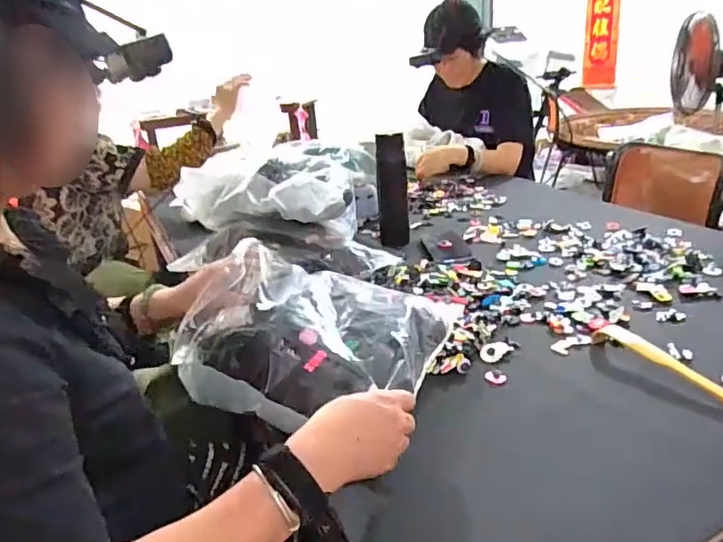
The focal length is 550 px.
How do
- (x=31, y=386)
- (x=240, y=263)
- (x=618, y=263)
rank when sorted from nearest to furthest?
1. (x=31, y=386)
2. (x=240, y=263)
3. (x=618, y=263)

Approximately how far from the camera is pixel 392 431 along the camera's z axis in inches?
20.30

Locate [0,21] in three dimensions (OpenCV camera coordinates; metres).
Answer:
(-0.288, -0.199, 0.441)

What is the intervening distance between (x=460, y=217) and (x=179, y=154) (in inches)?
28.66

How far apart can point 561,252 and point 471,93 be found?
0.881 m

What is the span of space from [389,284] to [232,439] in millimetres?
383

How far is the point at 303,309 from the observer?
26.15 inches

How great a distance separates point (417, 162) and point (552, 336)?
93.8cm

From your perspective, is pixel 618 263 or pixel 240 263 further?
pixel 618 263

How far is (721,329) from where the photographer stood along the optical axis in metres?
0.768

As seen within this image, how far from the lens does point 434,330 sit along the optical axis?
0.703 meters

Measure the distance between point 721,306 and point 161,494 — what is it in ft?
2.680

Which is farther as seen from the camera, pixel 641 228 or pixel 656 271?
pixel 641 228

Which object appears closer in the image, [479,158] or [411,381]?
[411,381]

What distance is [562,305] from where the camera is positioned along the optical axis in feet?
2.791

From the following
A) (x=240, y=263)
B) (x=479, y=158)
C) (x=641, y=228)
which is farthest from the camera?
(x=479, y=158)

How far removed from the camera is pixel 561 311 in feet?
2.739

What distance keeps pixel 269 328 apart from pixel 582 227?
2.612 ft

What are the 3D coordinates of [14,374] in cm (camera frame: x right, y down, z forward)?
(-26.3, 7.9, 41.9)

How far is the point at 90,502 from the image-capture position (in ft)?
1.393

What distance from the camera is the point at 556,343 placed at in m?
0.759

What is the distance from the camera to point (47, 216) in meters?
1.382

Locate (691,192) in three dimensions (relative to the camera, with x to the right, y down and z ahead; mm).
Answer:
(1005, -240, 1692)
